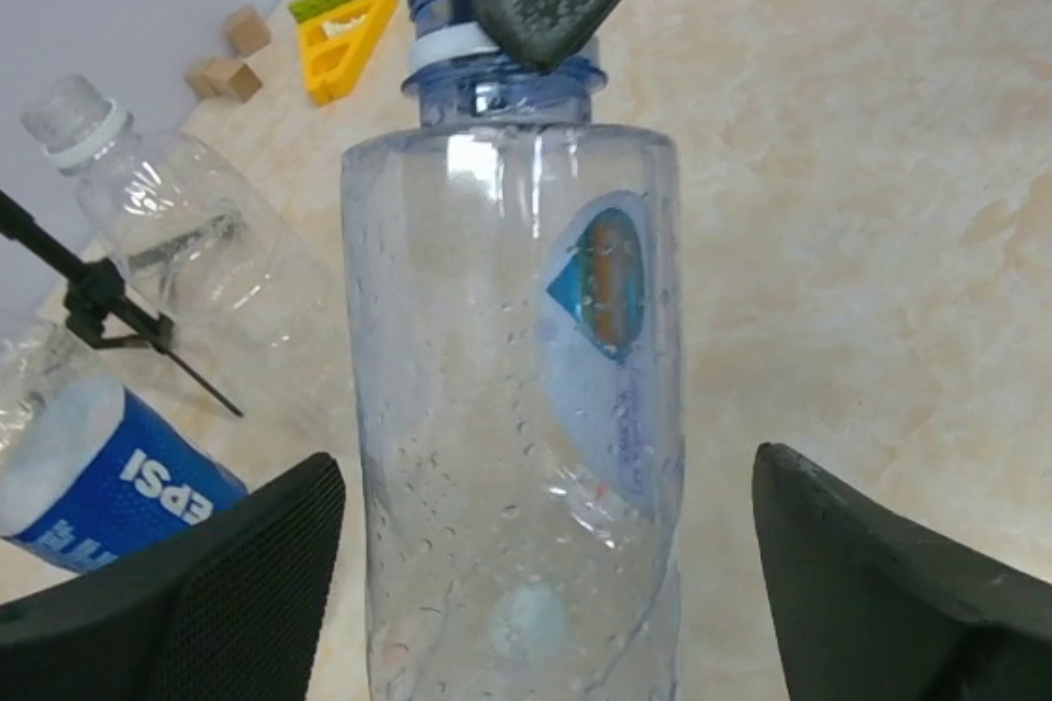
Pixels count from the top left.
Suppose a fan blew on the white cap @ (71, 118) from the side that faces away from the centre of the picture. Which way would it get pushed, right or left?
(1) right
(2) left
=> (1) right
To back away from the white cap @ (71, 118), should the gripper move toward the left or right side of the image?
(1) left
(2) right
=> (2) right
